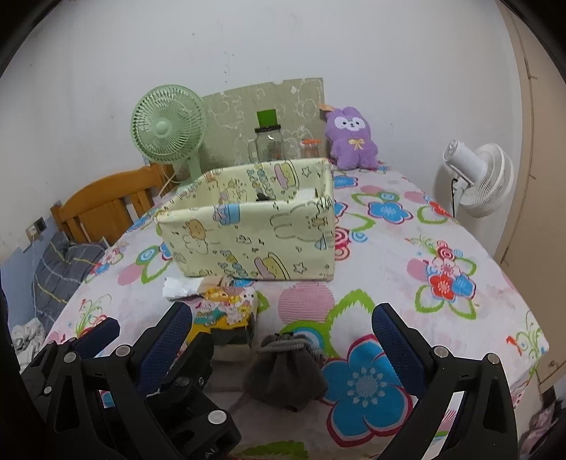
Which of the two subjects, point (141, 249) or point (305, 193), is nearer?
point (305, 193)

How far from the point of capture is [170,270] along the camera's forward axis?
292mm

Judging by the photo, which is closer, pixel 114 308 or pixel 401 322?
pixel 401 322

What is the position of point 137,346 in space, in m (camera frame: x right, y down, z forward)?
(-0.057, 0.042, 0.065)

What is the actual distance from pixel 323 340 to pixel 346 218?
21.5 cm

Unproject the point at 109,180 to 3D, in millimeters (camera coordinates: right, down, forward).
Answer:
(-714, -259, 671)

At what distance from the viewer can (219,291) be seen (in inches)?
8.04

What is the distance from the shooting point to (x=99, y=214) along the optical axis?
0.759m

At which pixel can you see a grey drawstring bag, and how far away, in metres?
(283, 375), 0.124 metres

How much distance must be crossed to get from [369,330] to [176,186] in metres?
0.741

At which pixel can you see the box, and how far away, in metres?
[255, 234], 0.207 metres

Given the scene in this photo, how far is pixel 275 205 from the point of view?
0.609 feet

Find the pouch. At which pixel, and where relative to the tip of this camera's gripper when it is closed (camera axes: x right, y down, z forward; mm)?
(226, 311), offset (-48, 24, 50)

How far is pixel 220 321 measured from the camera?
0.551 ft

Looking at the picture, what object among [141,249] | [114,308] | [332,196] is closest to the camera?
[332,196]

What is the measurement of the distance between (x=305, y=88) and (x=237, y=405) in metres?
0.746

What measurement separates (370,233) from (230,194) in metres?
0.229

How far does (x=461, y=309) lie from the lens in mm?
160

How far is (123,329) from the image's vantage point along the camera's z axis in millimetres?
202

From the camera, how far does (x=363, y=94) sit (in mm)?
548

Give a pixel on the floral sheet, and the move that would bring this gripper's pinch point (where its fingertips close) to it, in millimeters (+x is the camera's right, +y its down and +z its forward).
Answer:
[389,255], offset (135, -20, 120)
